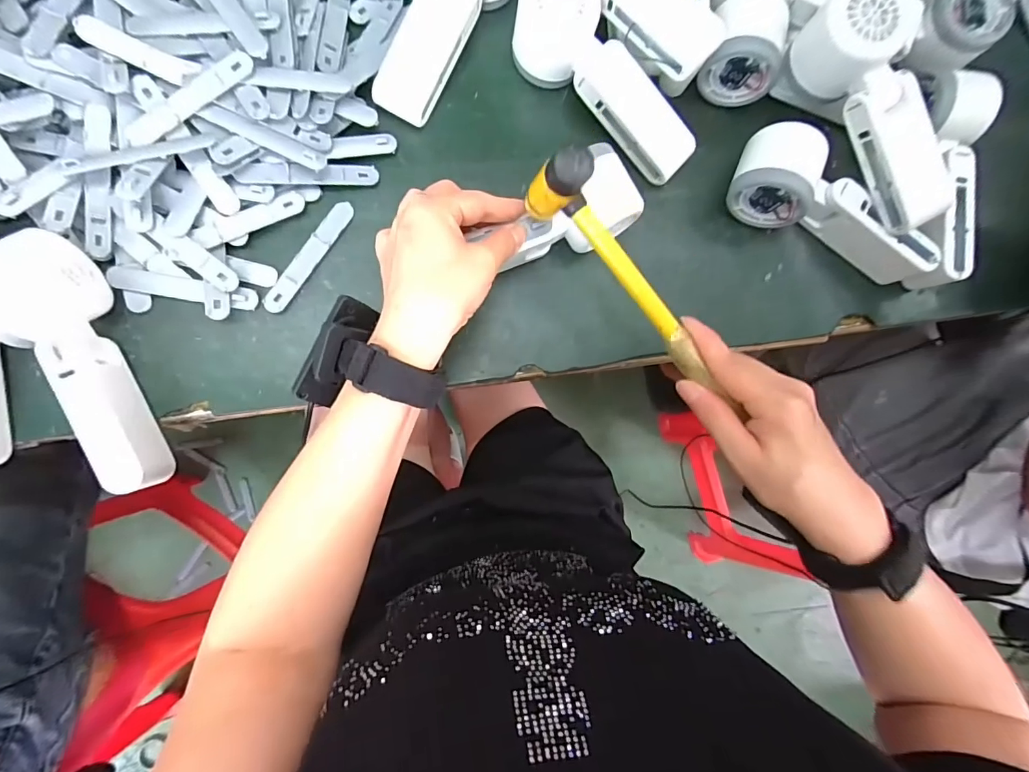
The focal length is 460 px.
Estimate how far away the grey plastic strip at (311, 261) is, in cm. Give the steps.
Opposite edges: (349, 203), (268, 311)
Actual span ≈ 9.8 cm
Span in the image = sqrt((349 - 268)^2 + (311 - 203)^2) = 135 px
Depth = focal length * actual span / span in the image = 460 * 9.8 / 135 = 33.4 cm
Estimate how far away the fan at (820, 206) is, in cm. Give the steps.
Opposite edges: (736, 166), (941, 257)
Actual span ≈ 17.2 cm
Span in the image = sqrt((941 - 736)^2 + (257 - 166)^2) = 224 px
Depth = focal length * actual span / span in the image = 460 * 17.2 / 224 = 35.3 cm
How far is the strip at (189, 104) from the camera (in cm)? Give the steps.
Opposite edges: (127, 144), (251, 58)
Actual span ≈ 9.9 cm
Span in the image = sqrt((251 - 127)^2 + (144 - 58)^2) = 151 px
Depth = focal length * actual span / span in the image = 460 * 9.9 / 151 = 30.2 cm
